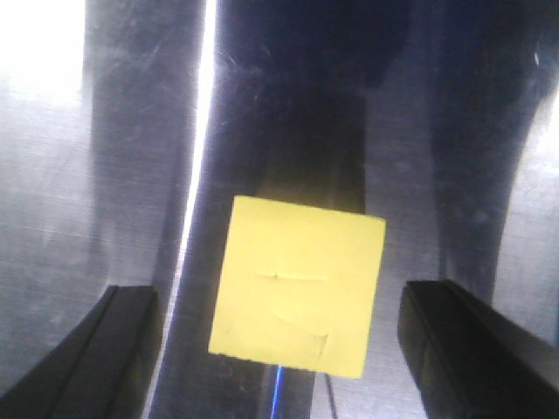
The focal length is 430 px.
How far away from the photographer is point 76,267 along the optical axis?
23.0 centimetres

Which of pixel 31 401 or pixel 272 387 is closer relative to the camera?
pixel 31 401

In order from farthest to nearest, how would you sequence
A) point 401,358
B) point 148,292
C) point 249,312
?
1. point 401,358
2. point 249,312
3. point 148,292

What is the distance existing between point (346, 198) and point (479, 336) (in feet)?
0.443

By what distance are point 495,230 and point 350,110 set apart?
92 mm

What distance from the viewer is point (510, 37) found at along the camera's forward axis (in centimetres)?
21.6

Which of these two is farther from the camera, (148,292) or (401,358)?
(401,358)

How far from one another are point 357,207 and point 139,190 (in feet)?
0.377

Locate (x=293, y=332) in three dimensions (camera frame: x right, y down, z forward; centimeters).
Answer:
(0.5, 5.1, 16.0)

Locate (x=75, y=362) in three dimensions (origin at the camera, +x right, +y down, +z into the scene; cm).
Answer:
(-3.7, 3.1, 7.9)

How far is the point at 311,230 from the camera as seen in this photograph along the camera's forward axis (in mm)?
163

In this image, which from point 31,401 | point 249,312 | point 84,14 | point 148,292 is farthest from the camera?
point 84,14

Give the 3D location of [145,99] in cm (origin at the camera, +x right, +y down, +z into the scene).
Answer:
(-7.2, -5.2, 23.3)

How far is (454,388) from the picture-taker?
0.074m

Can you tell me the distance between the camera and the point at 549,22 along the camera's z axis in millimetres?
216

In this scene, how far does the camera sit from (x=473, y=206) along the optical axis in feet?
0.701

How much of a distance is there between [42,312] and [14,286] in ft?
0.068

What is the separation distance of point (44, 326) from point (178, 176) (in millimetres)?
107

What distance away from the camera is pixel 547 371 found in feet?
0.239

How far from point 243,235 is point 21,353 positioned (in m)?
0.155

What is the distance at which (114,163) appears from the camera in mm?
232

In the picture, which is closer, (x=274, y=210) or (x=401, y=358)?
(x=274, y=210)

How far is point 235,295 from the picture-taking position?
0.539ft
